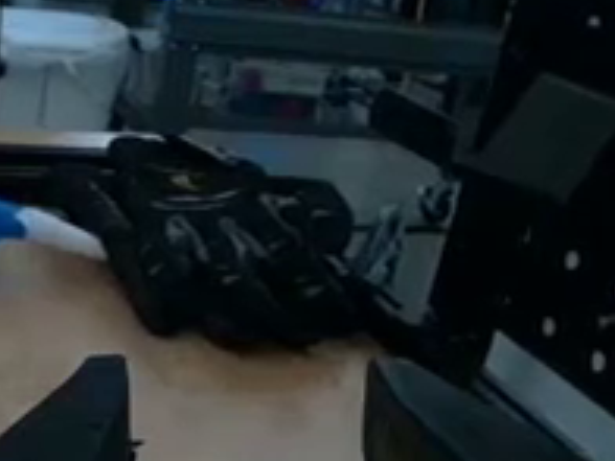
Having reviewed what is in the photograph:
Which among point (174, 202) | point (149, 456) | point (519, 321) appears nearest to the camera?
point (149, 456)

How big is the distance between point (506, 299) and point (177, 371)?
6.16 inches

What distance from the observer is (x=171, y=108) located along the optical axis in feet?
7.428

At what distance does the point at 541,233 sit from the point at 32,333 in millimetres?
241

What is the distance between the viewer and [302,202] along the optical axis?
0.568 m

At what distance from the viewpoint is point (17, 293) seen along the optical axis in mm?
528

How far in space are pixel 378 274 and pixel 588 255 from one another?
0.493 ft

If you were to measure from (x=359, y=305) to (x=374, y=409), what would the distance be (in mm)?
450

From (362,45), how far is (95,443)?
94.96 inches

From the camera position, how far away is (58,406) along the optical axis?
89 millimetres

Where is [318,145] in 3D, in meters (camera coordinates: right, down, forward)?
(0.019, -0.214, 2.582)

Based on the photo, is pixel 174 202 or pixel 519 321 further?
pixel 174 202

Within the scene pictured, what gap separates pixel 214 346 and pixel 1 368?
0.371ft

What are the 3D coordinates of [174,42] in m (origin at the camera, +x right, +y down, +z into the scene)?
(-0.296, -0.414, 2.209)

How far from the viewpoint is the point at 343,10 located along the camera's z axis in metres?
2.614

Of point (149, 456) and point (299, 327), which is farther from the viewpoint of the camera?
point (299, 327)

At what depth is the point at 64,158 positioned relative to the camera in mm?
721

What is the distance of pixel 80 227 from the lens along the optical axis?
1.925 ft

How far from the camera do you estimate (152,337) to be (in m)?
0.511

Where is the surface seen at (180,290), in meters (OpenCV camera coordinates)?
(-0.065, 0.030, 0.512)

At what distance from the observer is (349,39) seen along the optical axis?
2.422 m

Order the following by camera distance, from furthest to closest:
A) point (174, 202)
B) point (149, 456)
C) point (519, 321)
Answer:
1. point (174, 202)
2. point (519, 321)
3. point (149, 456)
